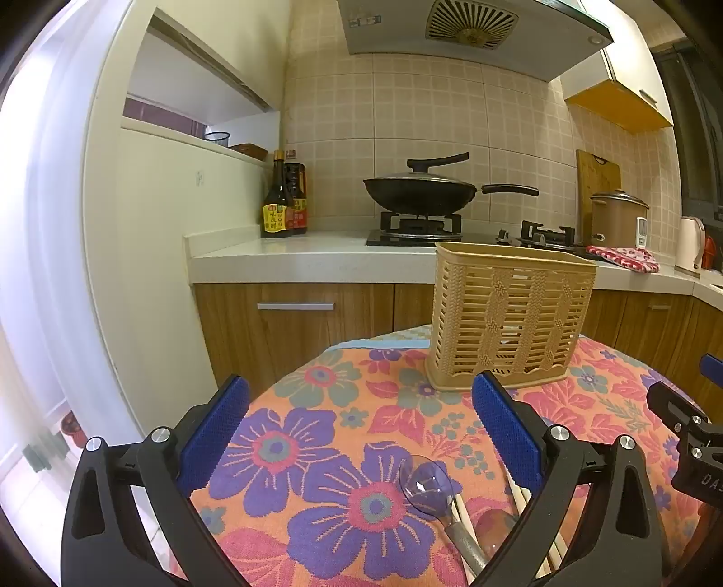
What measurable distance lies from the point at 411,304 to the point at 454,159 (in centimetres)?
45.6

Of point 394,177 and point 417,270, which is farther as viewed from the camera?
point 394,177

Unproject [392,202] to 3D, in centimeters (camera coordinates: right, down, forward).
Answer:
(7.7, -24.7, 67.1)

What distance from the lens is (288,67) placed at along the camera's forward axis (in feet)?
2.670

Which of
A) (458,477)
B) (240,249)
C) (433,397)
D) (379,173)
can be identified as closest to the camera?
(458,477)

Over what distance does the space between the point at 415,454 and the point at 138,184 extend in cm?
51.8

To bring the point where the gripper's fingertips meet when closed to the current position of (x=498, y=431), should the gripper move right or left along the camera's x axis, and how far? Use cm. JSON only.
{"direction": "right", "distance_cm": 4.9}

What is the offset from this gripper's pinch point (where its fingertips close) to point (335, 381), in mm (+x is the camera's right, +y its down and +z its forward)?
(-27, 54, 158)

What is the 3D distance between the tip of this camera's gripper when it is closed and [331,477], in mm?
107

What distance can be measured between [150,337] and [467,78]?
1302 mm

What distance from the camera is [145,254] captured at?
348 millimetres

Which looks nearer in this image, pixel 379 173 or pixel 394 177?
pixel 394 177

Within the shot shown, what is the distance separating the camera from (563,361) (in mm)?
263

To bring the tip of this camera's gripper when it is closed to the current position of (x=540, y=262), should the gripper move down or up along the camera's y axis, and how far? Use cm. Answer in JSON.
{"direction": "up", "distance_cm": 6.9}

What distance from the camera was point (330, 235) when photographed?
811 millimetres

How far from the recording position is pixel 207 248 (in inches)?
20.40

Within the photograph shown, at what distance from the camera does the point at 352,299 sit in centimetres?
47.8

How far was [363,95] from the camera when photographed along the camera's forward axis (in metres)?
0.852

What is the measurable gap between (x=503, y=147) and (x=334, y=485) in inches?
46.11

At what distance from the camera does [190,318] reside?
0.483 metres

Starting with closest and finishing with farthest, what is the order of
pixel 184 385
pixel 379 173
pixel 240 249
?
pixel 184 385 < pixel 240 249 < pixel 379 173

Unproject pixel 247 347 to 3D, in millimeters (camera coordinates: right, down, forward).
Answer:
(-233, 97, 525)

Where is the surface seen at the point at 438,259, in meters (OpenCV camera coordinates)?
(0.078, -0.041, 0.274)

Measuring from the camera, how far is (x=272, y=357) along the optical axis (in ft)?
1.738

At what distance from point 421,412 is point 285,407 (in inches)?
5.07

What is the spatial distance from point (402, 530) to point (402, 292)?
37.8cm
